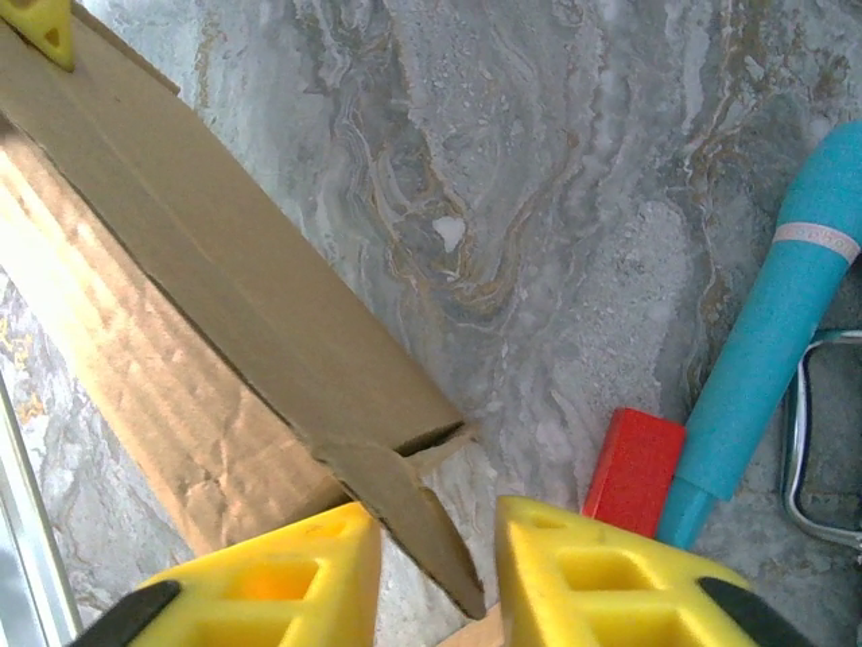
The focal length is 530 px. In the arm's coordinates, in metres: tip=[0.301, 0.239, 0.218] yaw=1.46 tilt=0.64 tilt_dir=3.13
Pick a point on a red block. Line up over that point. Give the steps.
Red block: pixel (641, 448)
Where the gripper would land: (465, 460)
Error right in the picture ~ 0.086 m
Error up in the picture ~ 0.007 m
Picture right, in the arm's axes = (cos(yaw), sin(yaw)) = (cos(1.46), sin(1.46)) = (0.111, 0.994)
Picture up, in the arm's axes = (-sin(yaw), cos(yaw)) = (-0.994, 0.111)
Move = error right * picture right + error up * picture up = 0.086 * (0.111, 0.994) + 0.007 * (-0.994, 0.111) = (0.003, 0.086) m
Goal = tip + move = (0.301, 0.239) + (0.003, 0.086) = (0.304, 0.325) m
Distance to move = sqrt(0.003**2 + 0.086**2) = 0.086 m
Already lined up (within 0.02 m)? 0.086 >= 0.02, so no
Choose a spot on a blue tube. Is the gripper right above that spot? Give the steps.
Blue tube: pixel (818, 235)
Where the gripper would land: (465, 460)
Error right in the picture ~ 0.175 m
Error up in the picture ~ 0.106 m
Picture right, in the arm's axes = (cos(yaw), sin(yaw)) = (cos(1.46), sin(1.46)) = (0.111, 0.994)
Picture up, in the arm's axes = (-sin(yaw), cos(yaw)) = (-0.994, 0.111)
Move = error right * picture right + error up * picture up = 0.175 * (0.111, 0.994) + 0.106 * (-0.994, 0.111) = (-0.086, 0.186) m
Goal = tip + move = (0.301, 0.239) + (-0.086, 0.186) = (0.215, 0.425) m
Distance to move = sqrt((-0.086)**2 + 0.186**2) = 0.205 m
Lined up (within 0.02 m)? 0.205 >= 0.02, so no
